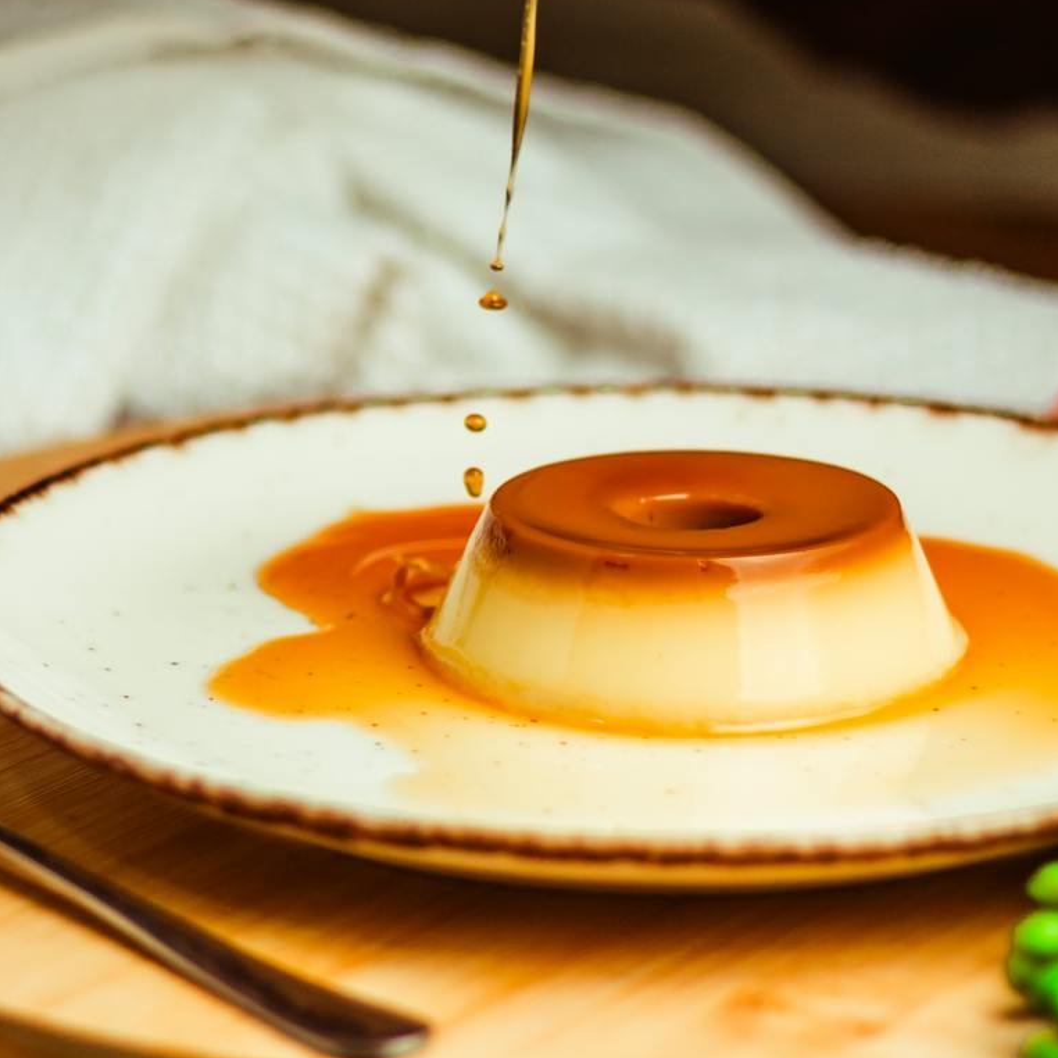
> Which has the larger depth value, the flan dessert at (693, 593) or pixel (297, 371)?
Pixel (297, 371) is further away.
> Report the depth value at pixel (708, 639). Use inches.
About 21.2 inches from the camera.
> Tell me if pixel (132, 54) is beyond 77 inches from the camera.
no
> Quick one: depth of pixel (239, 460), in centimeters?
Looks like 64.0 centimeters.
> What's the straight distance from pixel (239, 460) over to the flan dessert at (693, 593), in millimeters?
Close to 120 millimeters.
